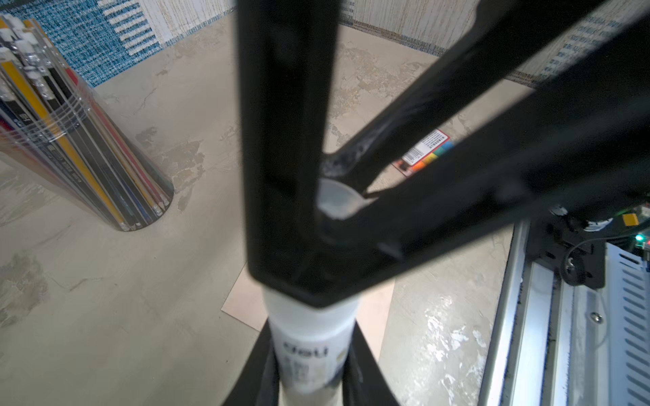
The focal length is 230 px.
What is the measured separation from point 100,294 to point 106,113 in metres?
0.179

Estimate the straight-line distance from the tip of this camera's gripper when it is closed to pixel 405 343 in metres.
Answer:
0.180

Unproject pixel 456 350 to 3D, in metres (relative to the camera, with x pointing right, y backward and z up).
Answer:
(0.140, -0.220, -0.140)

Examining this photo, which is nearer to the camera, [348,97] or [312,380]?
[312,380]

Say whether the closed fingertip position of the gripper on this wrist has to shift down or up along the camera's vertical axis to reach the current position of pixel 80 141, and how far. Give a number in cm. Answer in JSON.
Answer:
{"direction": "up", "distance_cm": 9.3}

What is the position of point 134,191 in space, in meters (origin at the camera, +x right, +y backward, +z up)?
(-0.194, -0.250, 0.005)

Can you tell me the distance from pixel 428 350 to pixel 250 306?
0.181 meters

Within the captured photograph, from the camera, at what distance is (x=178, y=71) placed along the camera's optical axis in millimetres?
454

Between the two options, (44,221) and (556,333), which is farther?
(44,221)

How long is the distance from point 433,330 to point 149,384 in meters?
0.272

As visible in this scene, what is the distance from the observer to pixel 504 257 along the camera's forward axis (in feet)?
0.875

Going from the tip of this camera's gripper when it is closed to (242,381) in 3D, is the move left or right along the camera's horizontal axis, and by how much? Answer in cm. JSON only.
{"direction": "left", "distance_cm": 1.7}

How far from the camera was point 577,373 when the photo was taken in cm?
21.2

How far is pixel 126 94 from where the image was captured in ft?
1.373

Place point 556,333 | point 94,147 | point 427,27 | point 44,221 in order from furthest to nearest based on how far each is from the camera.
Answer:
point 427,27, point 44,221, point 556,333, point 94,147

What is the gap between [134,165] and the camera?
245 millimetres

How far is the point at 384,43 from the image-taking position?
0.511 m

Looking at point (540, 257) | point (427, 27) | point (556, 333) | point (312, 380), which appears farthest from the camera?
point (427, 27)

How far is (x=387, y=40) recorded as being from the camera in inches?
20.35

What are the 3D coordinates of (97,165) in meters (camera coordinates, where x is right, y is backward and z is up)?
(-0.198, -0.210, 0.026)

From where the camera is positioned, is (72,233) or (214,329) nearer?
(214,329)

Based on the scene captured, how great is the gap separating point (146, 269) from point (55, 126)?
0.503 feet

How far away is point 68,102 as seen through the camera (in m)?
0.175

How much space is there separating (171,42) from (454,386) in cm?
75.6

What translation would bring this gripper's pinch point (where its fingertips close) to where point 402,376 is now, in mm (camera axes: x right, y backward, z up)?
(85, -116, -105)

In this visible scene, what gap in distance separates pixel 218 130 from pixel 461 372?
418 millimetres

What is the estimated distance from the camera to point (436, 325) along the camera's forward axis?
23.1cm
